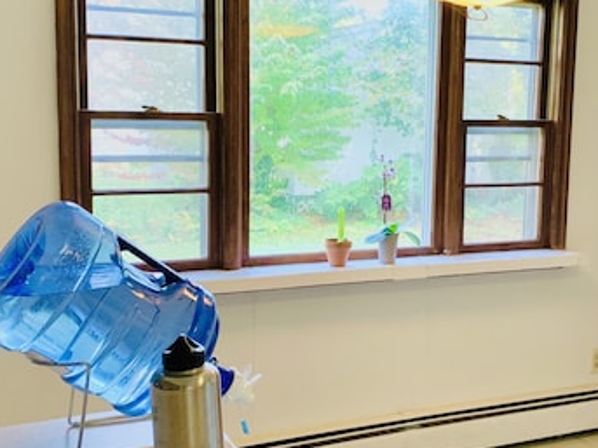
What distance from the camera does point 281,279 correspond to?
316 cm

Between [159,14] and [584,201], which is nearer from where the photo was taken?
[159,14]

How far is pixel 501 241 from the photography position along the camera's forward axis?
3735mm

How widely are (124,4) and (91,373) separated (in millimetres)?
1777

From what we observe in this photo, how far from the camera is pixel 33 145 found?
9.55 feet

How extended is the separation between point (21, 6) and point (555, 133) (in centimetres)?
233

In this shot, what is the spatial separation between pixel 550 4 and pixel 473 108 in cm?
65

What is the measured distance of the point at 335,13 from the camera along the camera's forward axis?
3334 millimetres

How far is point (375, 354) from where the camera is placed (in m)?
3.48

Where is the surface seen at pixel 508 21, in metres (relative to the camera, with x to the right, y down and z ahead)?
(0.96, -0.93, 3.62)

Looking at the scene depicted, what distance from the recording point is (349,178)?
3448 millimetres

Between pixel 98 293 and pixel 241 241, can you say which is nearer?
pixel 98 293

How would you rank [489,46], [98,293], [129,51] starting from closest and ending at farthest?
[98,293], [129,51], [489,46]

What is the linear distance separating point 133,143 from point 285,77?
0.66 meters

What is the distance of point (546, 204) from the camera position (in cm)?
377

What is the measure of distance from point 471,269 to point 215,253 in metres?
1.12

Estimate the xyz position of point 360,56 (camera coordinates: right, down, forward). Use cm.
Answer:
(26, -71, 339)

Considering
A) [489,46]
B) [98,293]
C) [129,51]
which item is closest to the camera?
[98,293]

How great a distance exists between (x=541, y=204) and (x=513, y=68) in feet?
2.18

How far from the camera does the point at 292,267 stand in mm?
3302

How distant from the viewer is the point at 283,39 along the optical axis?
128 inches

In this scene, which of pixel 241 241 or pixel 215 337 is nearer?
pixel 215 337

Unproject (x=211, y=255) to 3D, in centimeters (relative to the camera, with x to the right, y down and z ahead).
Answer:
(-34, 12, 323)
